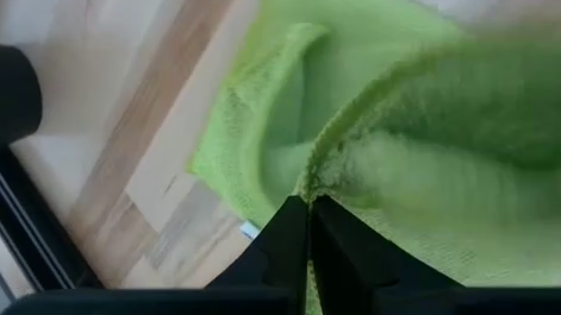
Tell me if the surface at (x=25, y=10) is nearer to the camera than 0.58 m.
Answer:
yes
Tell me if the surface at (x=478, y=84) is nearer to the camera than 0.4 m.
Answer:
yes
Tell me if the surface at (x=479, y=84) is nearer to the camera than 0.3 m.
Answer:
yes
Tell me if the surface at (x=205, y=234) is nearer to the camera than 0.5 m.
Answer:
yes
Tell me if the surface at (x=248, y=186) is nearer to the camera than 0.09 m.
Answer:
no
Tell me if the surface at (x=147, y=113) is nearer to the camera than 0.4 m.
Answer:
yes
